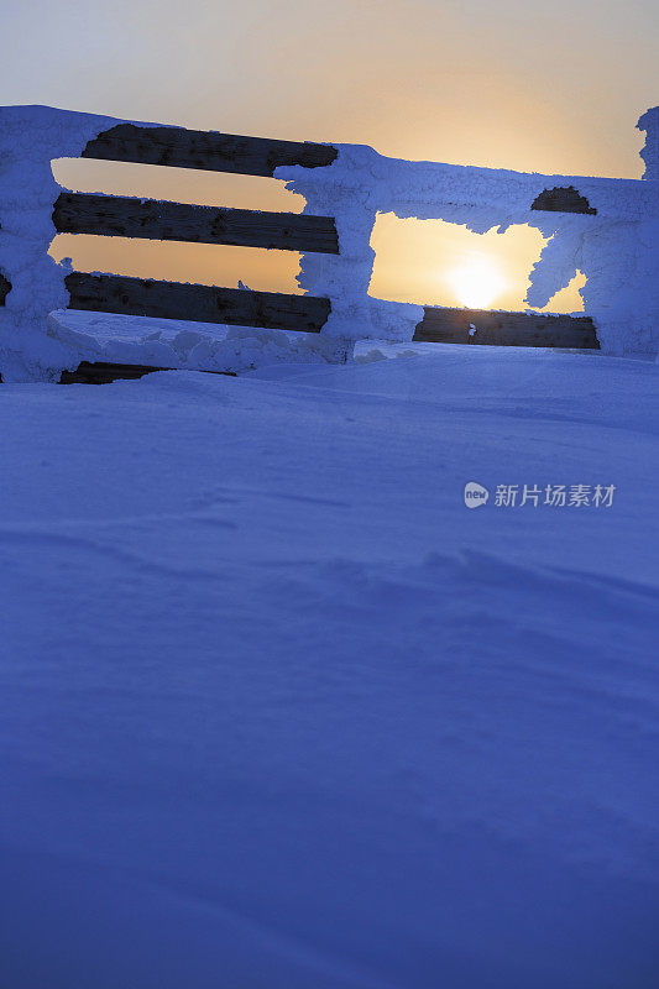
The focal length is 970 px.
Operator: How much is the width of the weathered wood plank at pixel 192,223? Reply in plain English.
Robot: 0.5 ft or so.
